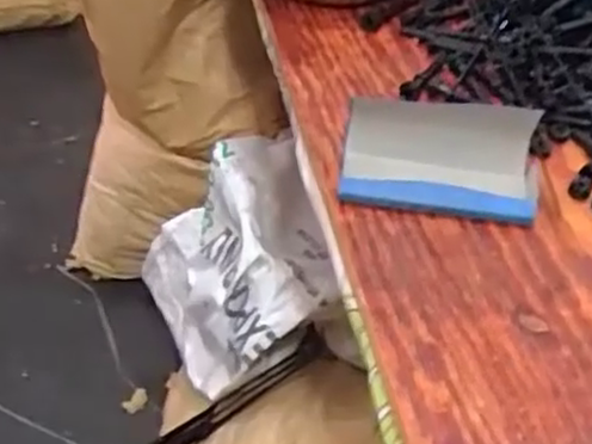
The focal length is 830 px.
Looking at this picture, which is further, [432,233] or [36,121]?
[36,121]

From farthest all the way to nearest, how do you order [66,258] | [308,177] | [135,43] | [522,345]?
[66,258], [135,43], [308,177], [522,345]

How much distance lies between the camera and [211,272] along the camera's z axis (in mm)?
1108

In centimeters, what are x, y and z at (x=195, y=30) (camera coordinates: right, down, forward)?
(-15.8, -30.0, 130.1)

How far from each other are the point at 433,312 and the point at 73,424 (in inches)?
39.66

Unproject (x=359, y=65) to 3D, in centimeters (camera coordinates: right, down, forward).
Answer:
(6.7, -16.4, 86.8)

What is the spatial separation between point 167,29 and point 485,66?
1.781 feet

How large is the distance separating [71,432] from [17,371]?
179mm

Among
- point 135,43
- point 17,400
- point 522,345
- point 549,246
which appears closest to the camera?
point 522,345

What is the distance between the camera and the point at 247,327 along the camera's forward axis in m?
1.005

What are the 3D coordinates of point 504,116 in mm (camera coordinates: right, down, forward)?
(178, -90, 707)

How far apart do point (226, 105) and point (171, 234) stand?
0.765ft

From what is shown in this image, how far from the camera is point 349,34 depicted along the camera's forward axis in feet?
2.982

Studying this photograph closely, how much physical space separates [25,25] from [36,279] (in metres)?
1.099

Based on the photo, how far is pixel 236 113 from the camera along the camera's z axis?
4.379 ft

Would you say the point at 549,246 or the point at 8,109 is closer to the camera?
the point at 549,246

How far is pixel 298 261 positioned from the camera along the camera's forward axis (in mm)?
1023

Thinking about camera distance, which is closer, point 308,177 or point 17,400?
point 308,177

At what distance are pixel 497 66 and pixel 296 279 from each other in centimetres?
34.4

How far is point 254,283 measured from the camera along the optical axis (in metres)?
1.016

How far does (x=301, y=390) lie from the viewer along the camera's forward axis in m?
1.061

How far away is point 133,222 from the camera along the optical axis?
161.3cm

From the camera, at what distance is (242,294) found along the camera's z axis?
1026 millimetres
